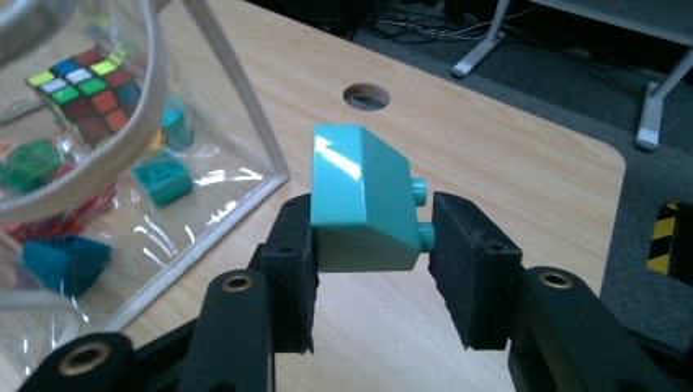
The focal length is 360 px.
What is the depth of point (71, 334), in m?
0.205
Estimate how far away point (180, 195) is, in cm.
27.4
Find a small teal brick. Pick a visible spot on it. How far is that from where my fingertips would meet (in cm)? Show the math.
Where the fingertips would meet: at (374, 216), depth ≈ 11.2 cm
Small teal brick: at (159, 172), depth ≈ 26.6 cm
Ahead = object depth - fingertip depth = 26.6 - 11.2 = 15.4 cm
Right of the fingertips ≈ -14.9 cm
Down from the fingertips ≈ -2.4 cm
Straight-line distance = √(ahead² + right² + down²) = √(15.4² + (-14.9)² + (-2.4)²) = 21.6 cm
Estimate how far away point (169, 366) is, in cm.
6.2
